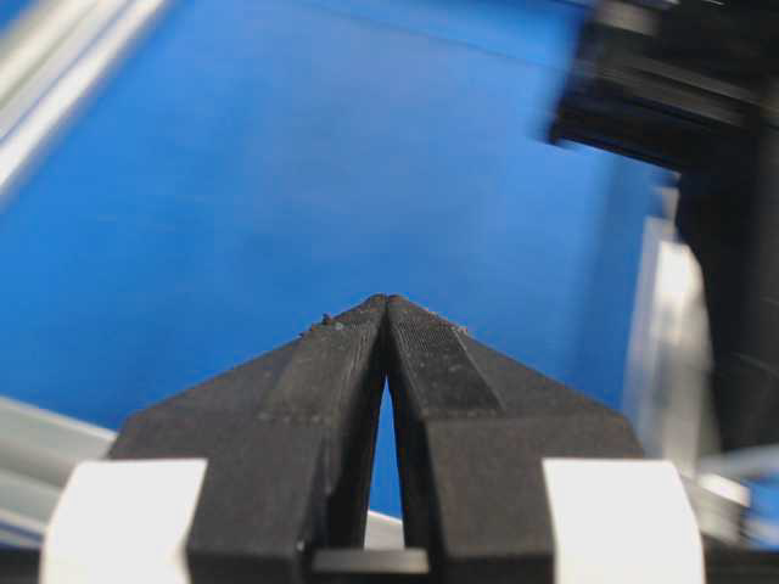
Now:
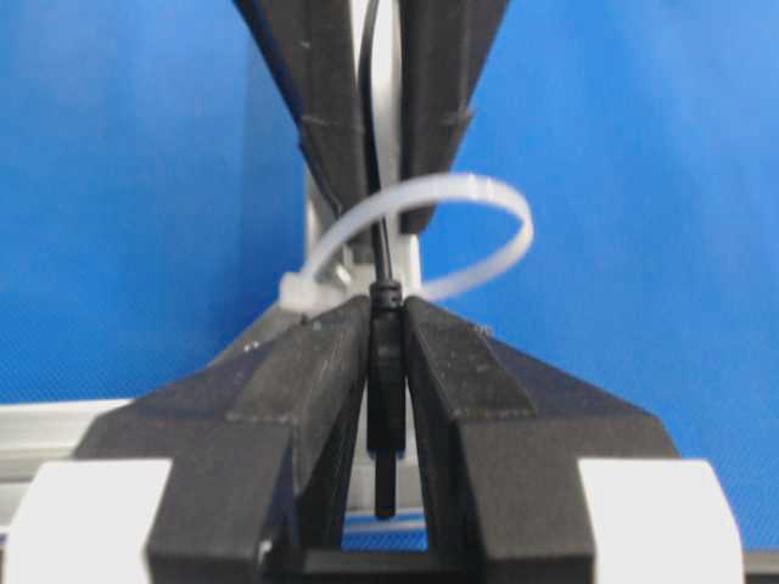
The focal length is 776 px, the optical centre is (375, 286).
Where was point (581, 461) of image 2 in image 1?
on the gripper
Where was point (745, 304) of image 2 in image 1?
out of view
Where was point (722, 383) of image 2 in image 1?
out of view
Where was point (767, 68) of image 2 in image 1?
out of view
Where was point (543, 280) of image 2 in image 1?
out of view
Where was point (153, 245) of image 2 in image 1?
hidden
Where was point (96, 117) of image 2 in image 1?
[455, 269]
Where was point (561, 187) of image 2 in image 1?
out of view
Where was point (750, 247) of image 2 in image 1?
out of view
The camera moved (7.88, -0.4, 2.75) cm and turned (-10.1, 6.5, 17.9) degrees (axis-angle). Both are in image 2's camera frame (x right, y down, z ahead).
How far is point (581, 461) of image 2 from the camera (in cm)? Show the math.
In image 1: it moves with the camera, so can't triangulate
Estimated depth ≈ 6.9 cm
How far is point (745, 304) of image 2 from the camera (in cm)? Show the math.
In image 1: out of view, so can't triangulate
Estimated depth ≈ 22.3 cm
